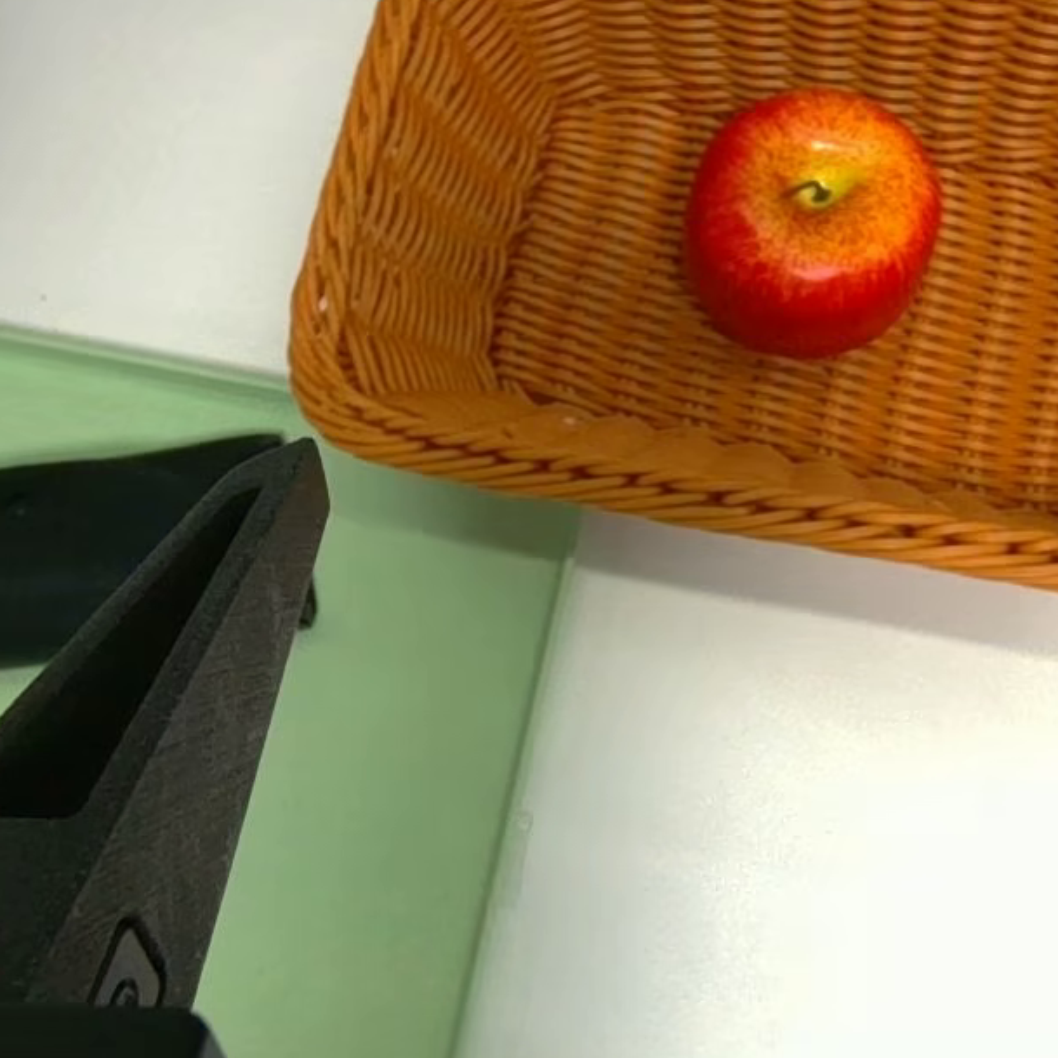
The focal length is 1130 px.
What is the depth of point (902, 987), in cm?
36.1
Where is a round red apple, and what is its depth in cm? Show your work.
Pixel: (810, 223)
Edges: (778, 355), (844, 92)
Size in pixels = √((844 − 778)² + (355 − 92)²) = 271 px
Actual size ≈ 7.9 cm
Depth = focal length × actual size / size in pixels = 1130 × 7.9 / 271 = 32.9 cm
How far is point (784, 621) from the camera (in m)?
0.387
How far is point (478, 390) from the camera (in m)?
0.377
